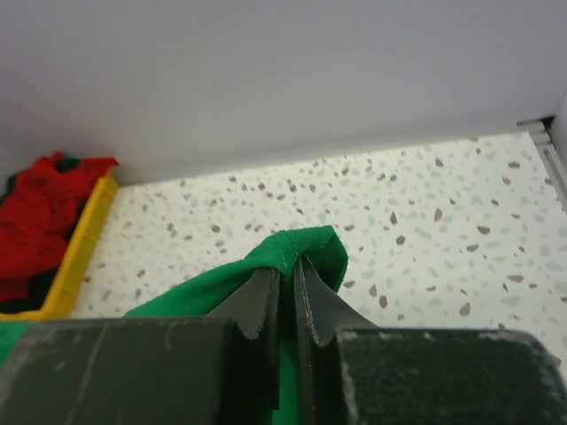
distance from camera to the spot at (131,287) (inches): 26.8
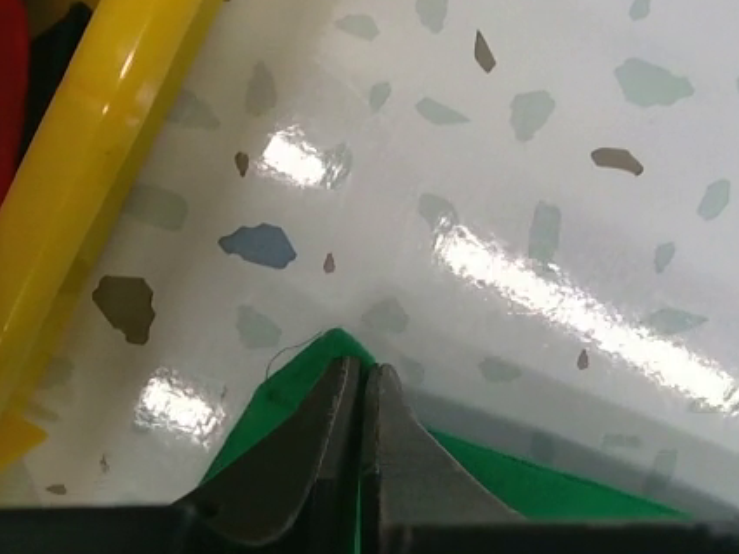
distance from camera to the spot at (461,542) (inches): 1.3
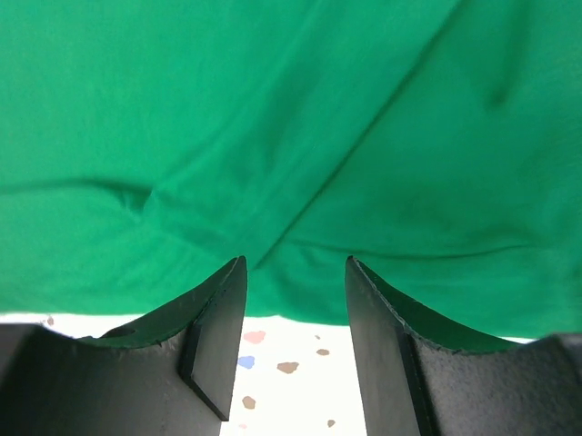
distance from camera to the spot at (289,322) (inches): 8.9
